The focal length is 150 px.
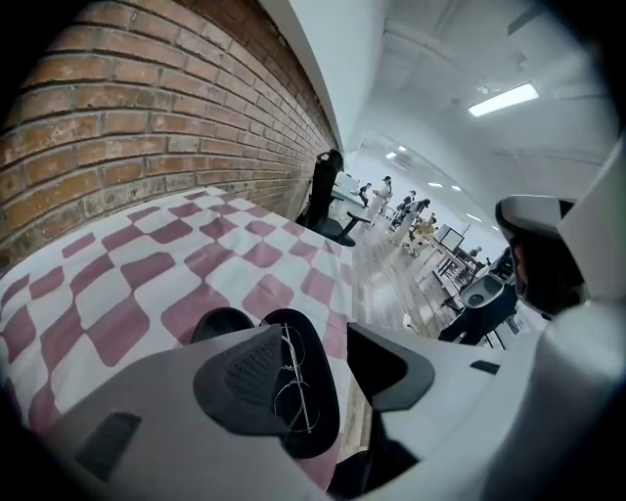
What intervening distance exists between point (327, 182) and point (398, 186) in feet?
15.046

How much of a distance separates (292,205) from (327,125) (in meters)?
1.018

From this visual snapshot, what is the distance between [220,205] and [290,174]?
98.5cm

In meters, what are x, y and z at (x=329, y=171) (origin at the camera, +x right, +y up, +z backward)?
(0.122, 0.614, -1.036)

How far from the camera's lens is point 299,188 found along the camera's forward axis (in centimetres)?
161.6

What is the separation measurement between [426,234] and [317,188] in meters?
3.480

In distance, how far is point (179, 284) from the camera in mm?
173

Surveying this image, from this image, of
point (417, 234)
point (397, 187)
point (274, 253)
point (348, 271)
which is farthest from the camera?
point (397, 187)

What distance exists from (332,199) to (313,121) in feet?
2.670

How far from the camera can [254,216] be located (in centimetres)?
42.1

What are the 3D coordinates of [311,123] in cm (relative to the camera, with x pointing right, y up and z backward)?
(-1.3, 108.2, -101.0)

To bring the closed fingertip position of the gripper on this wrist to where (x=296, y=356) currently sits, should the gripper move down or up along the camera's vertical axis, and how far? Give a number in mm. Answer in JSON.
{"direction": "down", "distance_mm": 74}

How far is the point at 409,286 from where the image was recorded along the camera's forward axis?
2152mm

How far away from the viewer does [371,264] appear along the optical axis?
2252mm

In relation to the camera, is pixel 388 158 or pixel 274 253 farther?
pixel 388 158

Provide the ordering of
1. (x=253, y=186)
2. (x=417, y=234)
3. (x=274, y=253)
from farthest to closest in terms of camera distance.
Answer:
(x=417, y=234) > (x=253, y=186) > (x=274, y=253)

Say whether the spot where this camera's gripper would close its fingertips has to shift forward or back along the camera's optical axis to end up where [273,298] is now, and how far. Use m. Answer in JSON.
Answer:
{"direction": "forward", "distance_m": 0.120}

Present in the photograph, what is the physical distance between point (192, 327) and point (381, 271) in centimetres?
241.4

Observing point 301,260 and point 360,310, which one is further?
point 360,310

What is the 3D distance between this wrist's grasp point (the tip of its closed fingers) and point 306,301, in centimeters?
14.8

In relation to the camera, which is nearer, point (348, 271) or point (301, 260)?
point (301, 260)

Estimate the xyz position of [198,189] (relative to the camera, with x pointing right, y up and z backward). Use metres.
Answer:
(-0.402, 0.221, -0.418)

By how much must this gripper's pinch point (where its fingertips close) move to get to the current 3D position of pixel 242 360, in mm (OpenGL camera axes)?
(-46, -4, 46)

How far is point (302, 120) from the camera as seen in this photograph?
0.858 m

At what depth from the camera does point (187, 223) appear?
27.5 cm

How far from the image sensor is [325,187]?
1113 mm

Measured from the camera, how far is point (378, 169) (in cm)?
427.6
